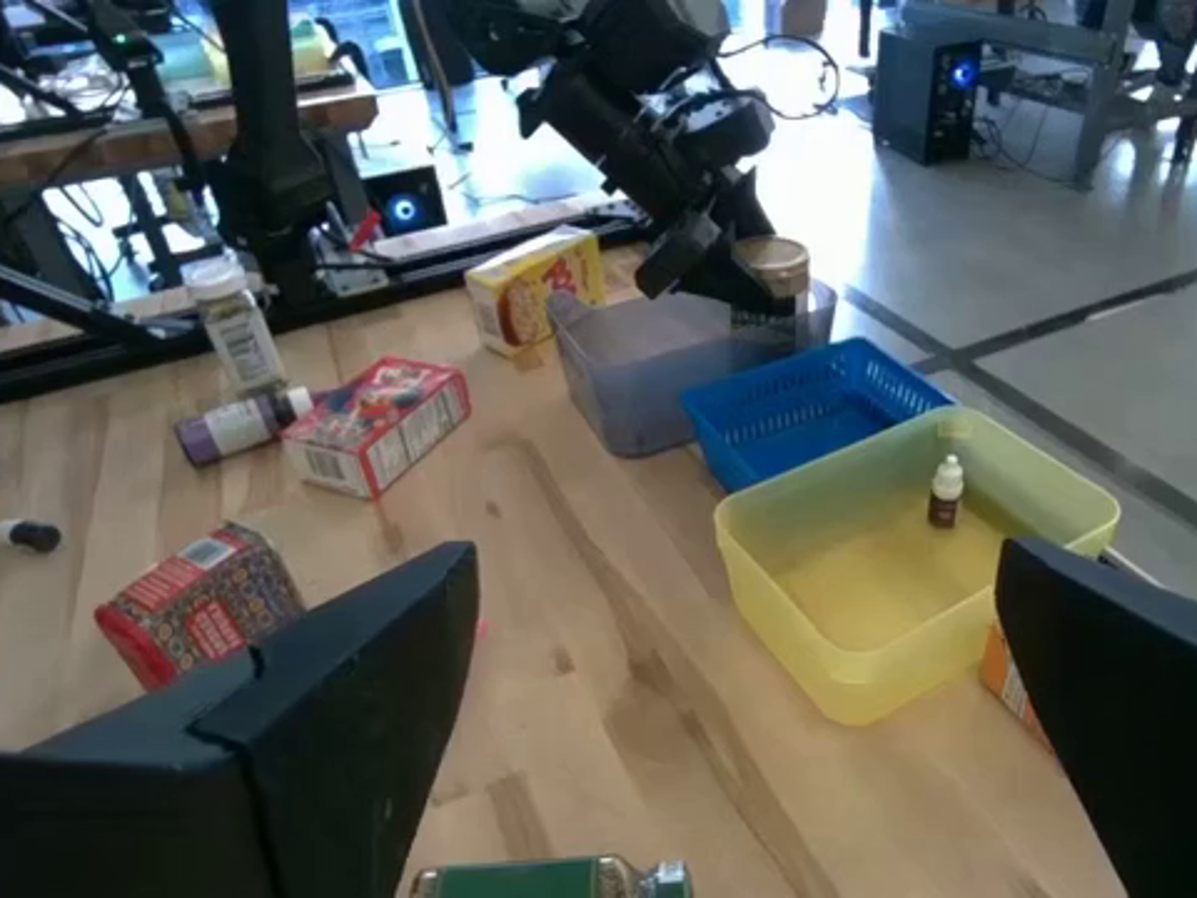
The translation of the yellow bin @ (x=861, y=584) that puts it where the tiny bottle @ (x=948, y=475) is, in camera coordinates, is 55 millimetres to the right, 63 millimetres up and 13 millimetres forward.
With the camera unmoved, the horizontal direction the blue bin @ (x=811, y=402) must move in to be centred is left.
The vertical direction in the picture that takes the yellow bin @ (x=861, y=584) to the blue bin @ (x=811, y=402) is up.
